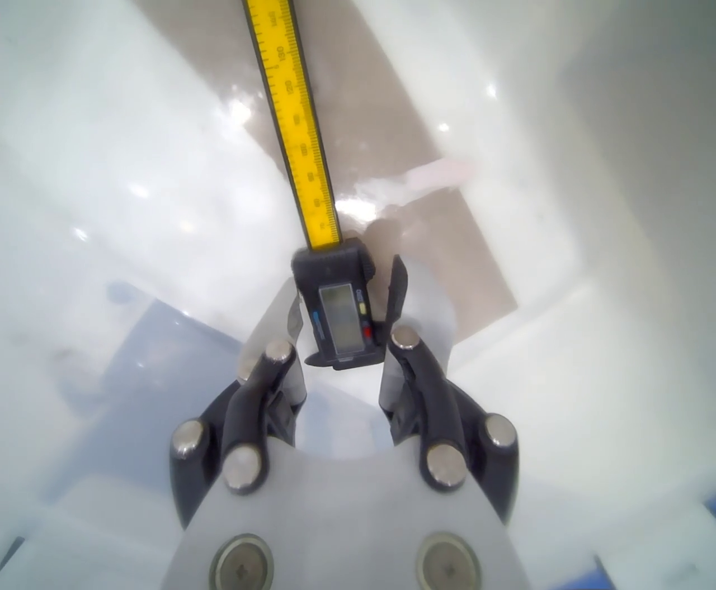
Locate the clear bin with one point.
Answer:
[111,110]

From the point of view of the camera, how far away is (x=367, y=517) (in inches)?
1.96

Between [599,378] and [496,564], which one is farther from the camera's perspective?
[599,378]

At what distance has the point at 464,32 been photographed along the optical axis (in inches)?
3.64

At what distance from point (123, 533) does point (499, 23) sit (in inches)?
20.08

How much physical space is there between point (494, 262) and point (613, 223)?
0.212ft

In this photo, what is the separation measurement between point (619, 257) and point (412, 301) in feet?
0.440

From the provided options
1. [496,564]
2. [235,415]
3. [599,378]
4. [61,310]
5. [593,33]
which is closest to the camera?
[496,564]

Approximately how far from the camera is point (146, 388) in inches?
6.61

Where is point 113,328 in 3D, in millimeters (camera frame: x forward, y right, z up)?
(147, -132, -25)

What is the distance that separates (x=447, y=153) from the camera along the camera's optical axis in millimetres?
112

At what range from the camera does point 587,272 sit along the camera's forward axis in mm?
144

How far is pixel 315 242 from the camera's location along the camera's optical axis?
115mm

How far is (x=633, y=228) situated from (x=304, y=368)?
0.649 ft

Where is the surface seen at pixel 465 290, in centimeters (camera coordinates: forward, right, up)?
(14.4, 6.3, -0.3)

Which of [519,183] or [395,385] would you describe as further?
[519,183]

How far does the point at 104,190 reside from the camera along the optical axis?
0.371ft

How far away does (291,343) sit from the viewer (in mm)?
93
